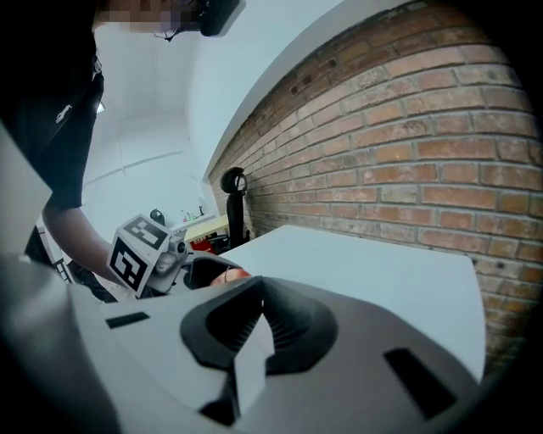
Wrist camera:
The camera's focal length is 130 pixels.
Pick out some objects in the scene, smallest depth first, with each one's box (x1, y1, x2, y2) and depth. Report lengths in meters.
1. black office chair: [208, 167, 249, 254]; 0.765 m
2. yellow desk: [184, 214, 229, 242]; 1.228 m

